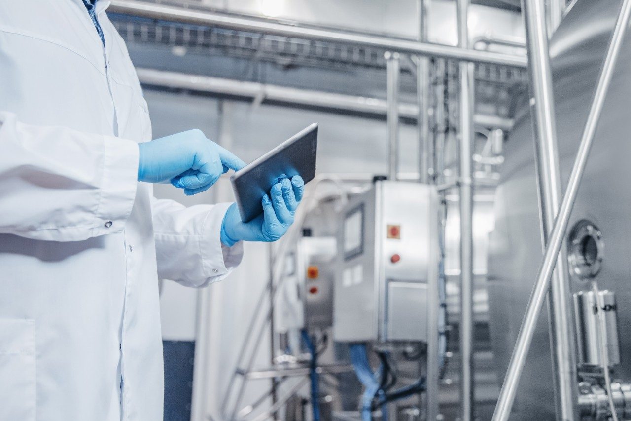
Judging by the image, how wide do you think the blue glove @ [185, 162] is? -> 0.4 feet
How long would the control box @ [386, 263] be if I held it up to a ruler? -> 1.7 feet
between the blue glove @ [185, 162] and the control box @ [386, 263] which is further from camera -> the control box
